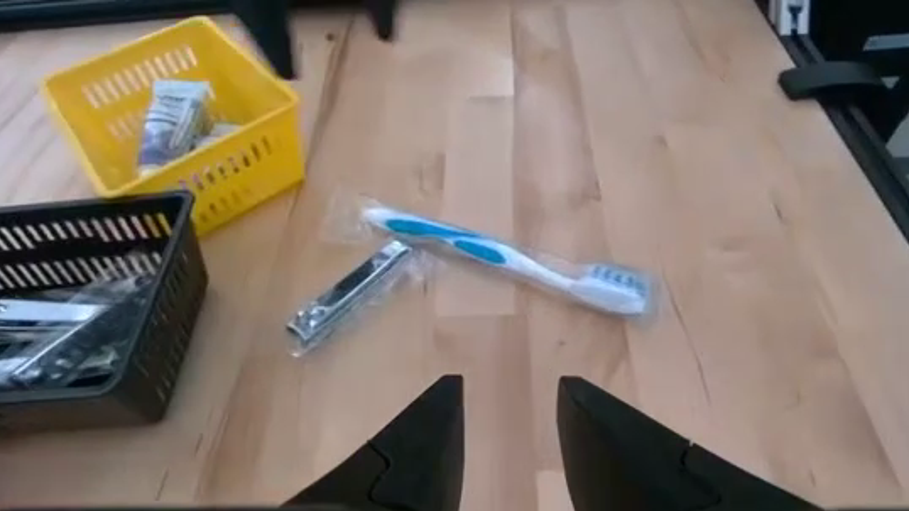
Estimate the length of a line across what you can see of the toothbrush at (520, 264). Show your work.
Physical span ≈ 14.3 cm
Edge pixels: (388, 232), (649, 297)
Apparent span = sqrt((649 - 388)^2 + (297 - 232)^2) = 269 px
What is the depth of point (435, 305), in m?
0.275
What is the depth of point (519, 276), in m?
0.279
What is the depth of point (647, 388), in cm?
23.8
